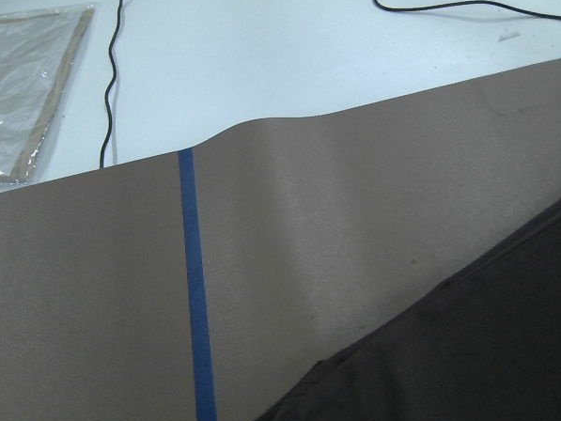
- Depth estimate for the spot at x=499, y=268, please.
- 228 millimetres
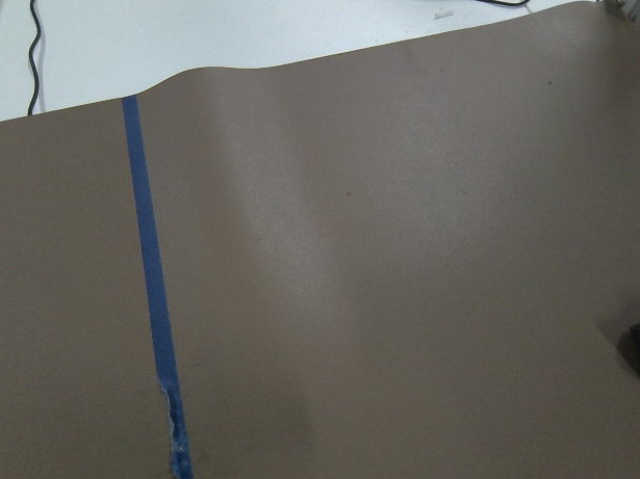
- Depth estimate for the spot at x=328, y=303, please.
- 264 millimetres
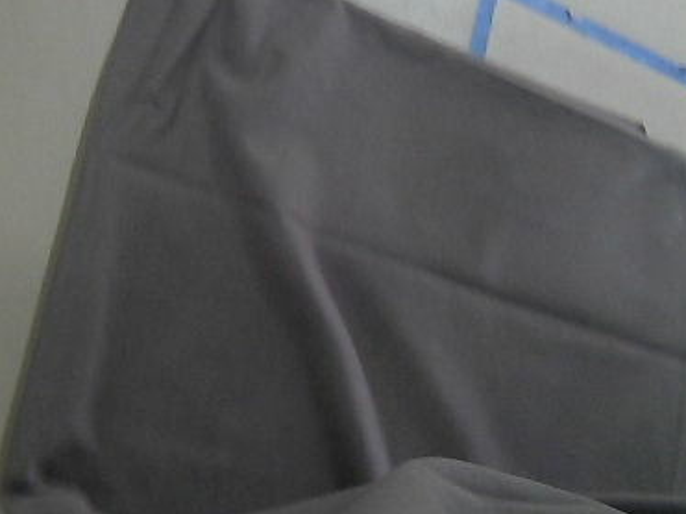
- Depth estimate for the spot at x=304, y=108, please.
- 392 millimetres
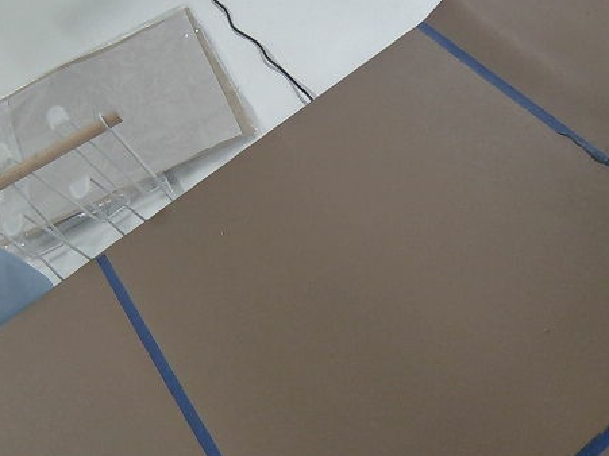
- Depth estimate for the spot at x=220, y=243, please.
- 591 millimetres
